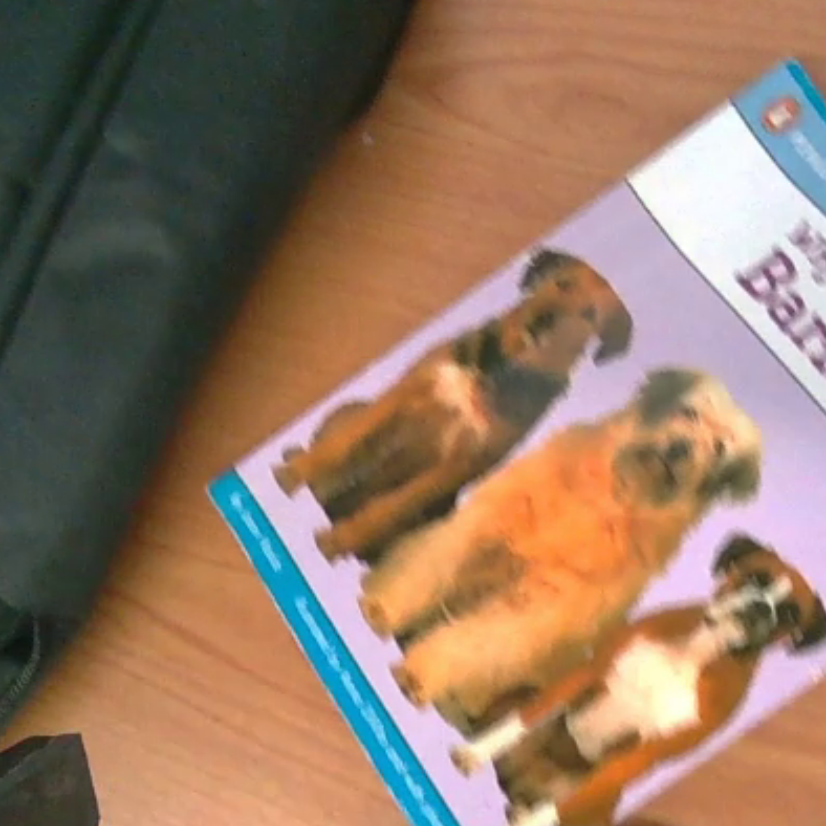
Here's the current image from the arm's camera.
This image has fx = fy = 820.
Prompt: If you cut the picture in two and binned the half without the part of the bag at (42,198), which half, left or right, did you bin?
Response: right

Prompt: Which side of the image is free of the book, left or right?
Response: left

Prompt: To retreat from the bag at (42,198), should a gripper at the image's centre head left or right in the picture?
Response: right

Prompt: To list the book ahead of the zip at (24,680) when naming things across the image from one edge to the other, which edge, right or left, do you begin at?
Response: right

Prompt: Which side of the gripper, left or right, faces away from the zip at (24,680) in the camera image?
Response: right

